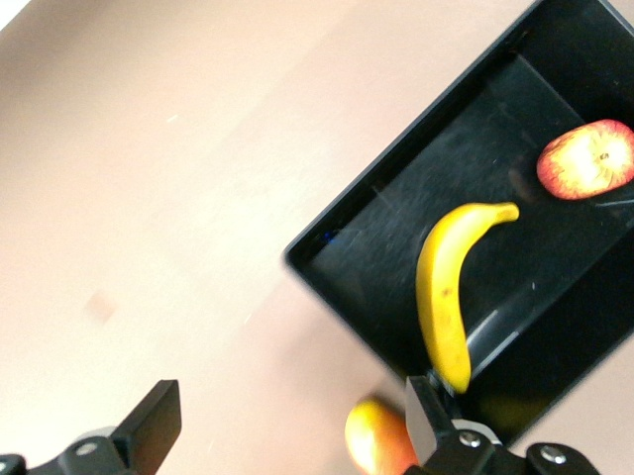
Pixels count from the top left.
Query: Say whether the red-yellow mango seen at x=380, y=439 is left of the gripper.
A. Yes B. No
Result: B. No
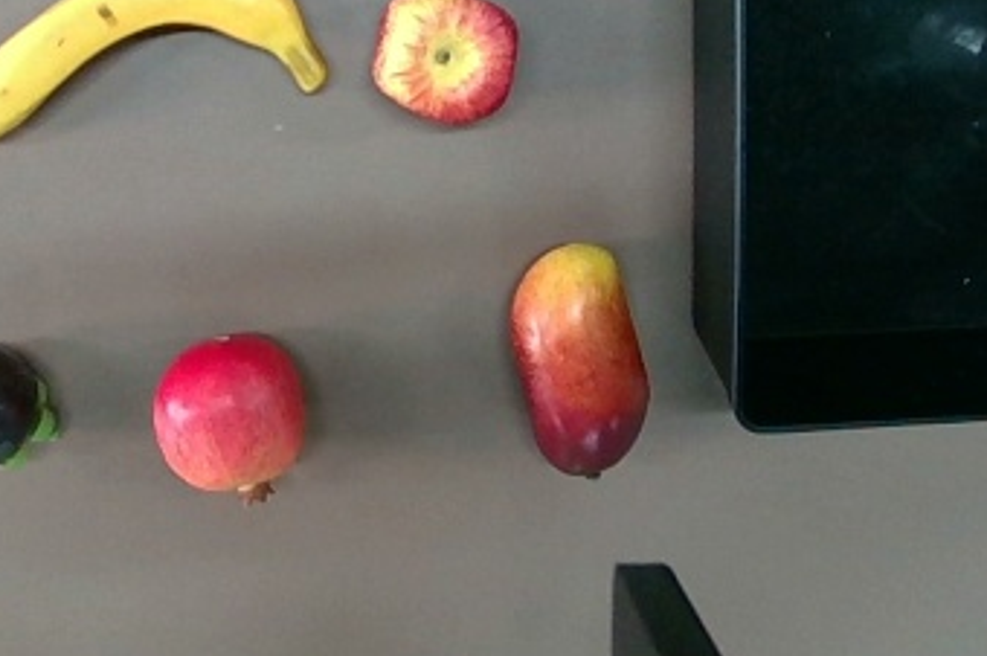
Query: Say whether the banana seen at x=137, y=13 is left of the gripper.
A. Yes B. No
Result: A. Yes
